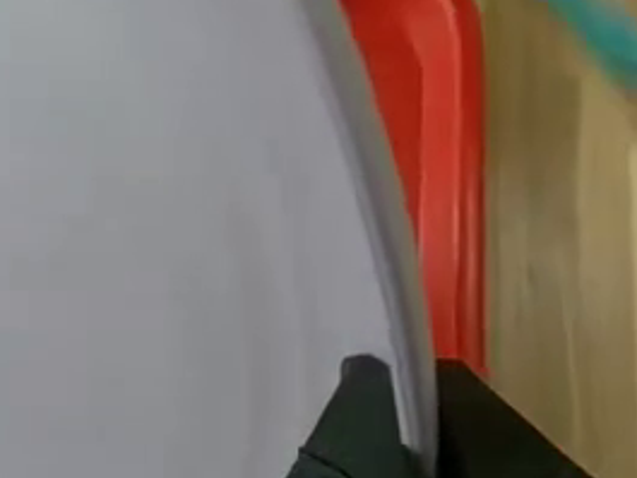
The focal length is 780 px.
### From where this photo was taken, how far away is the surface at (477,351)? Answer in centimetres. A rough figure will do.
25

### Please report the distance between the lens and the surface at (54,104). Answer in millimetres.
132

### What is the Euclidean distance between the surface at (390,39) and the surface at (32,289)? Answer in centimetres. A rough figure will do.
18

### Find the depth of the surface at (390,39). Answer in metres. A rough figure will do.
0.29

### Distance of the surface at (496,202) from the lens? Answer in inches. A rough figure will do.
10

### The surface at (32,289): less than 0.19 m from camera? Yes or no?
yes

